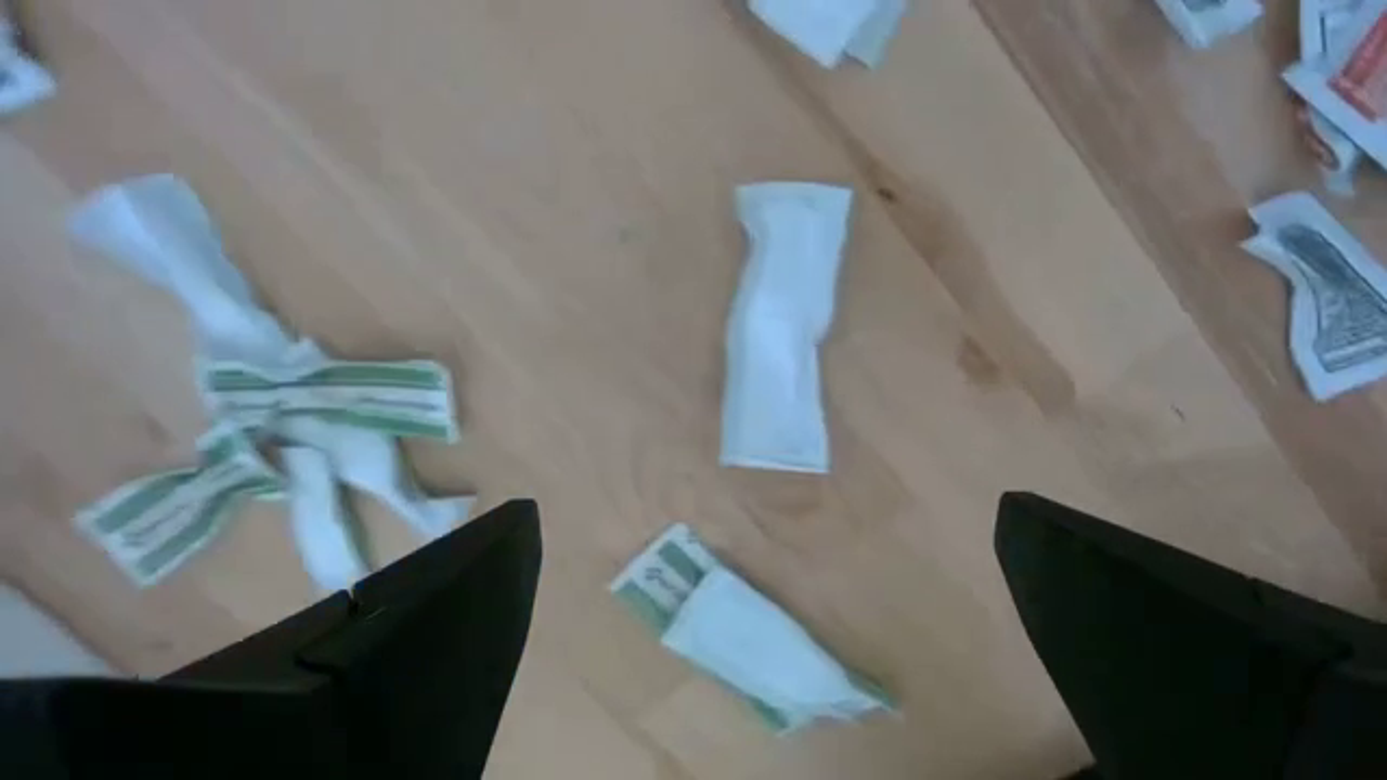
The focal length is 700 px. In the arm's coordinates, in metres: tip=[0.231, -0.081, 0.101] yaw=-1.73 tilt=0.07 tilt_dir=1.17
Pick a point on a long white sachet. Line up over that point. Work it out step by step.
Long white sachet: at (781, 326)
Going straight down, the gripper lands at: (760, 346)
Offset right in the image ≈ 0.006 m
Offset up in the image ≈ 0.007 m
Image right, in the arm's axes = (cos(yaw), sin(yaw)) = (cos(-1.73), sin(-1.73)) = (-0.159, -0.987)
Image up, in the arm's axes = (-sin(yaw), cos(yaw)) = (0.987, -0.159)
Move = offset right · image right + offset up · image up = 0.006 · (-0.159, -0.987) + 0.007 · (0.987, -0.159) = (0.006, -0.007) m
Goal = tip + move = (0.231, -0.081) + (0.006, -0.007) = (0.237, -0.088) m
Length of the move = √(0.006² + (-0.007)²) = 0.009 m
Lined up before moving (within 0.02 m)? 0.009 < 0.02, so yes
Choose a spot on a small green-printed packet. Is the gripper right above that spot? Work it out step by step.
Small green-printed packet: at (666, 577)
Going straight down, the gripper lands at: (760, 346)
Offset right in the image ≈ -0.030 m
Offset up in the image ≈ -0.085 m
Image right, in the arm's axes = (cos(yaw), sin(yaw)) = (cos(-1.73), sin(-1.73)) = (-0.159, -0.987)
Image up, in the arm's axes = (-sin(yaw), cos(yaw)) = (0.987, -0.159)
Move = offset right · image right + offset up · image up = -0.030 · (-0.159, -0.987) + (-0.085) · (0.987, -0.159) = (-0.079, 0.043) m
Goal = tip + move = (0.231, -0.081) + (-0.079, 0.043) = (0.152, -0.038) m
Length of the move = √((-0.079)² + 0.043²) = 0.090 m
Lined up (within 0.02 m)? 0.090 ≥ 0.02, so no
